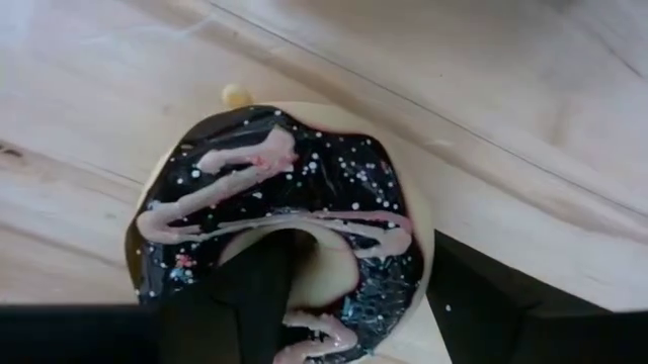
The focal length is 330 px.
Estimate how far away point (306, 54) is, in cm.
9.2
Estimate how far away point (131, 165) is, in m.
0.10
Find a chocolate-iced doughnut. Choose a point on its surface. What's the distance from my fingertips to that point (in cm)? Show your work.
Where the fingertips would meet: pixel (356, 240), depth: about 10.9 cm
Chocolate-iced doughnut: pixel (285, 166), depth: about 7.0 cm
Ahead = object depth - fingertip depth = 7.0 - 10.9 = -3.9 cm
Right of the fingertips: about -1.9 cm
Down from the fingertips: about -2.2 cm
Total distance = sqrt(ahead^2 + right^2 + down^2) = sqrt((-3.9)^2 + (-1.9)^2 + (-2.2)^2) = 4.9 cm
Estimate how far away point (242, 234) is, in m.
0.08
